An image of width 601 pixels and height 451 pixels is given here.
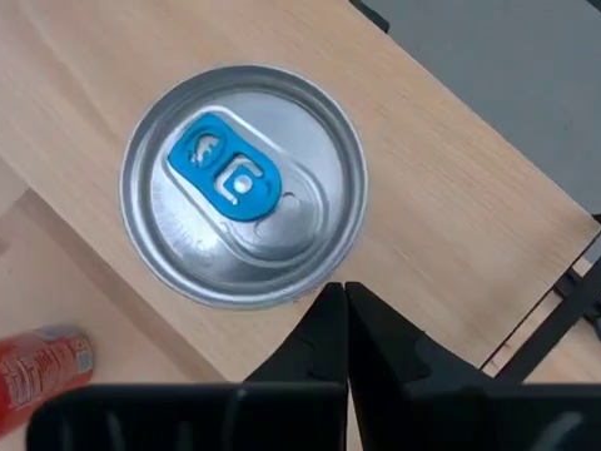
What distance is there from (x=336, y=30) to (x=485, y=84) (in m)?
1.221

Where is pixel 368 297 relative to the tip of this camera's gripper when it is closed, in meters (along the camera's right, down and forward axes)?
(0.003, -0.003, -0.015)

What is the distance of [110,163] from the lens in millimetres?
225

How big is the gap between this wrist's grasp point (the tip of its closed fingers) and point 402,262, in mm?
114

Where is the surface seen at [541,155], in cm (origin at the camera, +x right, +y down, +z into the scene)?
(74.5, -21.4, 123.2)

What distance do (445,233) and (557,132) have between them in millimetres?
1285

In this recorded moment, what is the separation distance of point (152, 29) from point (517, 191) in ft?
0.726

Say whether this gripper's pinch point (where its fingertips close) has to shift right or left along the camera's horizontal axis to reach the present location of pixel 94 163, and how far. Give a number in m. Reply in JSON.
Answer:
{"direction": "left", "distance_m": 0.126}

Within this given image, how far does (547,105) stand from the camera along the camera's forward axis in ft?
4.085

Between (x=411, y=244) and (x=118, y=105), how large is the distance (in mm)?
178

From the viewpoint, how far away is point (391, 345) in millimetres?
70

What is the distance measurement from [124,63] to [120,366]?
0.260 meters

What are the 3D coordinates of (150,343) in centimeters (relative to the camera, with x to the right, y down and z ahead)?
(-13.3, 10.5, 36.2)

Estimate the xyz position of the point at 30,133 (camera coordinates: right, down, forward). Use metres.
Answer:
(-0.150, -0.051, 0.228)

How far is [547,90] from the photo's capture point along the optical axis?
4.100ft

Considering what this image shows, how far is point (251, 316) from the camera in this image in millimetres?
215

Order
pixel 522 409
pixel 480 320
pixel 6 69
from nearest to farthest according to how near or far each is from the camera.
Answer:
pixel 522 409 < pixel 480 320 < pixel 6 69

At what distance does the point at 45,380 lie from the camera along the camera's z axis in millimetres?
292

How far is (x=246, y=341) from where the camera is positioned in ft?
0.704

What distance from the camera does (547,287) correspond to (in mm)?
211

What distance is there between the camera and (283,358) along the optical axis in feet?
0.215

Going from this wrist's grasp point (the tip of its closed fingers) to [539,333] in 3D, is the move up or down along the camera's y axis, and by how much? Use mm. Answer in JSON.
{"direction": "down", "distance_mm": 29}

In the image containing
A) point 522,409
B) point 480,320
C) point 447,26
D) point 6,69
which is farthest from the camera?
point 447,26

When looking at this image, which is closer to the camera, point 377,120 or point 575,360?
point 377,120

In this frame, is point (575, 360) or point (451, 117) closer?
point (451, 117)

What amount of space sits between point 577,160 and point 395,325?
4.722ft

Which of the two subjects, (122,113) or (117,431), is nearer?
(117,431)
